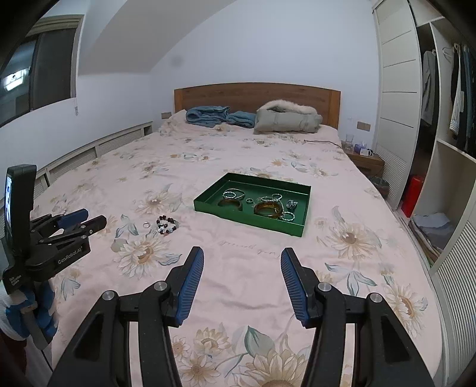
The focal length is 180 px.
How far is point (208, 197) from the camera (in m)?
0.56
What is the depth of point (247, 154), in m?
0.94
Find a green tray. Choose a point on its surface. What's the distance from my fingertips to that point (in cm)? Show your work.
Where the fingertips would meet: at (243, 253), depth ~ 12.9 cm
Green tray: at (255, 187), depth ~ 62.2 cm
Ahead = object depth - fingertip depth = 62.2 - 12.9 = 49.3 cm
Right of the fingertips ~ 4.4 cm
Down from the fingertips ~ -8.9 cm
Total distance = sqrt(ahead**2 + right**2 + down**2) = sqrt(49.3**2 + 4.4**2 + (-8.9)**2) = 50.3 cm
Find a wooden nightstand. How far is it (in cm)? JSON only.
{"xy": [371, 165], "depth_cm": 138.4}
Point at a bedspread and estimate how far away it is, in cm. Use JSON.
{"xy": [242, 335], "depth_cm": 22.5}
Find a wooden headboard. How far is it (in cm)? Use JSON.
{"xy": [247, 97], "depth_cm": 169.7}
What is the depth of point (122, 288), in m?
0.28
